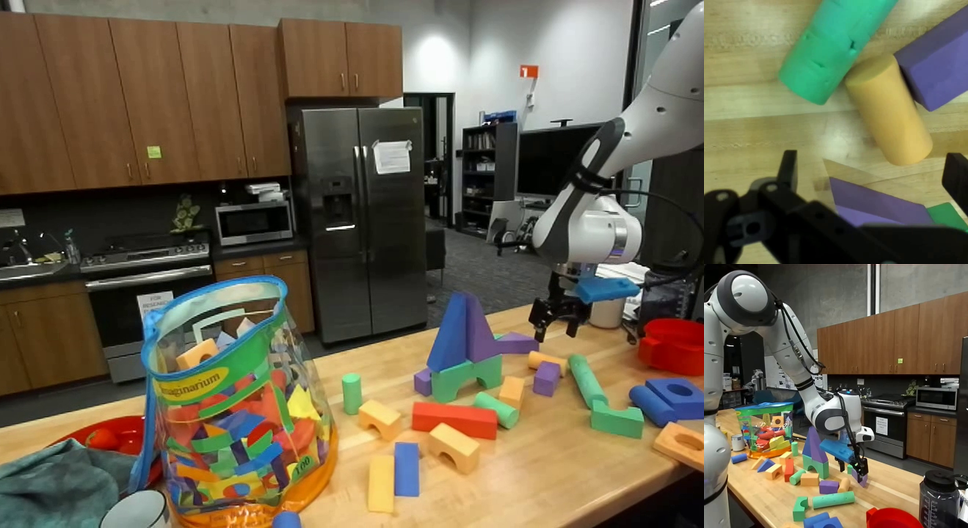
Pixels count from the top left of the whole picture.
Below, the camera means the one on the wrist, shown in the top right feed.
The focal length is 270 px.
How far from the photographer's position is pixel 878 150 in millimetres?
236

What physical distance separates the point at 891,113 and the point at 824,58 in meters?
0.06

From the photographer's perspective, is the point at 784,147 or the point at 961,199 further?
the point at 784,147

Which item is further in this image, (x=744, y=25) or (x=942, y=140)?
(x=942, y=140)

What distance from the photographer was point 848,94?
209 mm

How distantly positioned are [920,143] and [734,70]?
5.53 inches

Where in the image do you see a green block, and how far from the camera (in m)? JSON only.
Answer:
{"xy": [948, 216], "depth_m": 0.260}

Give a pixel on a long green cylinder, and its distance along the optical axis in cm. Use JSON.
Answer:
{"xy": [836, 47], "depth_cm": 15.6}

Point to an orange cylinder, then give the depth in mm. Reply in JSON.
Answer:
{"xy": [890, 113], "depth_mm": 178}

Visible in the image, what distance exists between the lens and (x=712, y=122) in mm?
203

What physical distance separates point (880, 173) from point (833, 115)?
73 mm

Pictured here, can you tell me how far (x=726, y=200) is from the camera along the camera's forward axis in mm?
100

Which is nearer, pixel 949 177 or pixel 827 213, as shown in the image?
pixel 827 213

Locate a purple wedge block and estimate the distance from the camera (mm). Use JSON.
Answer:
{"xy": [877, 202], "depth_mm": 236}

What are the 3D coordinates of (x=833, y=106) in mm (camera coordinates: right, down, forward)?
(-2, -20, 212)

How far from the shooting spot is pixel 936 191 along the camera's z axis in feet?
0.88

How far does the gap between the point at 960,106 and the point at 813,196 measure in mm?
149

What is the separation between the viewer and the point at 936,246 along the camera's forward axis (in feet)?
0.29

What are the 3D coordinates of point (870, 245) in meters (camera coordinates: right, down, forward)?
(0.010, 0.031, 0.075)

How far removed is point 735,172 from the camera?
22.6 centimetres

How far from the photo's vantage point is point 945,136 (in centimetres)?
23.9
